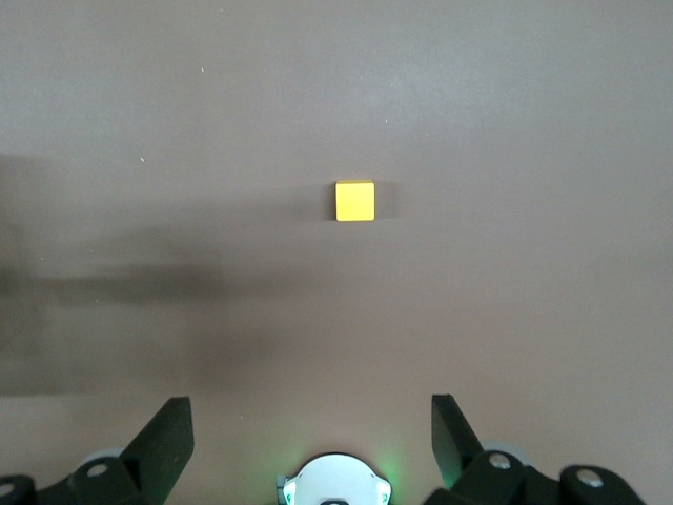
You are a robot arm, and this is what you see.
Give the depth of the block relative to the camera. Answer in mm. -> 539
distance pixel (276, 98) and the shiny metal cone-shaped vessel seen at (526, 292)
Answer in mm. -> No shiny metal cone-shaped vessel in this image
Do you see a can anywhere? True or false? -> False
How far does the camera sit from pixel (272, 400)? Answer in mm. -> 676
